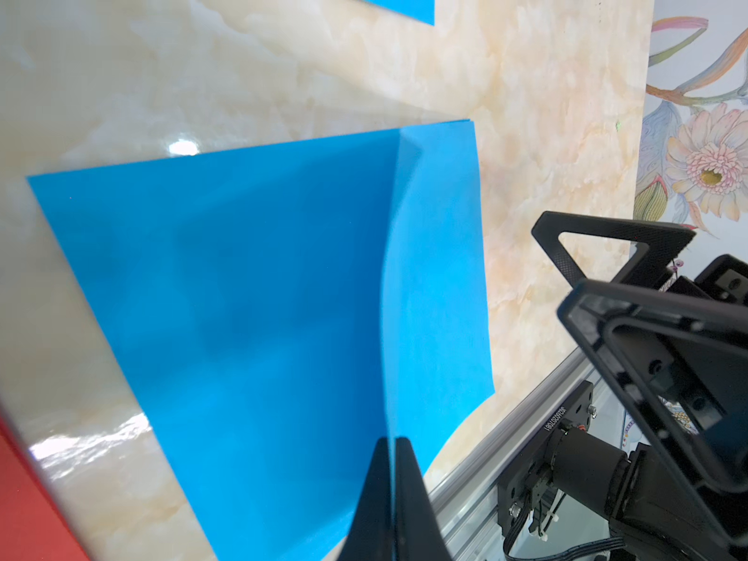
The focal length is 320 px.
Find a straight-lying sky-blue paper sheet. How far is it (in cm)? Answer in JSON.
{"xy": [281, 273], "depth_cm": 13.2}
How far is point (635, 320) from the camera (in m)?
0.096
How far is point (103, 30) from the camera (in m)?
0.090
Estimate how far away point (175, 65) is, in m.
0.101
